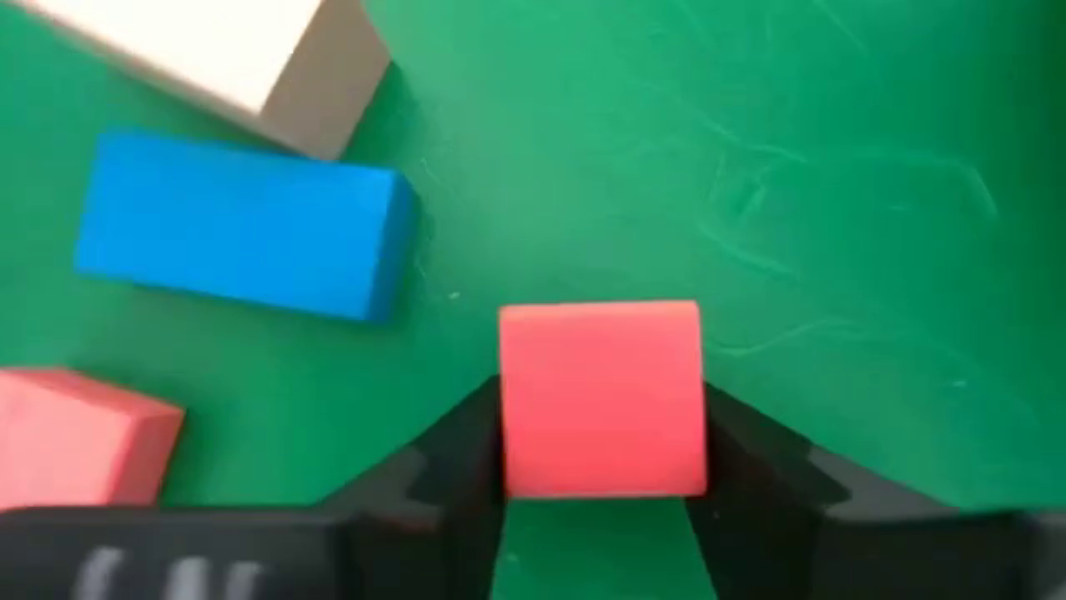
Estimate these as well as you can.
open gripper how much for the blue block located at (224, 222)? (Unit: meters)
0.027 m

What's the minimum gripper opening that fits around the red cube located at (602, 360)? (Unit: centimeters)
3.0 cm

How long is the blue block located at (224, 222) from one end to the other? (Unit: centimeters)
6.0 cm

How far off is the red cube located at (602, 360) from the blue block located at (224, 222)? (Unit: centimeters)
7.5 cm

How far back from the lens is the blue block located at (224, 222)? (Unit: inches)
4.0 in

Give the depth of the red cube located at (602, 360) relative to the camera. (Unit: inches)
3.2 in

